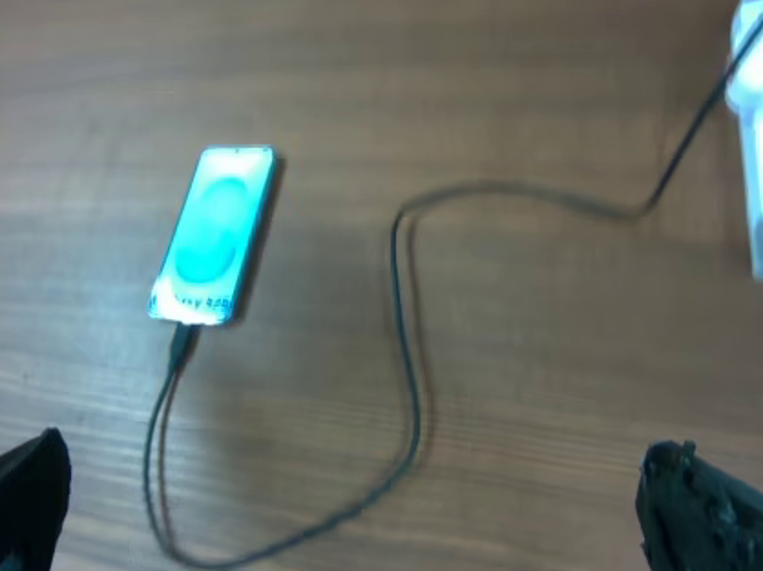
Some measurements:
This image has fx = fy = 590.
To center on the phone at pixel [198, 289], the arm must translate left.
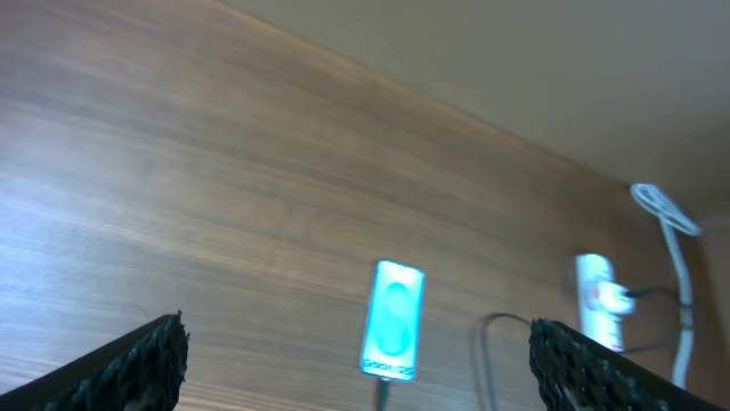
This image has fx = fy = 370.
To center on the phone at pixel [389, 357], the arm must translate right.
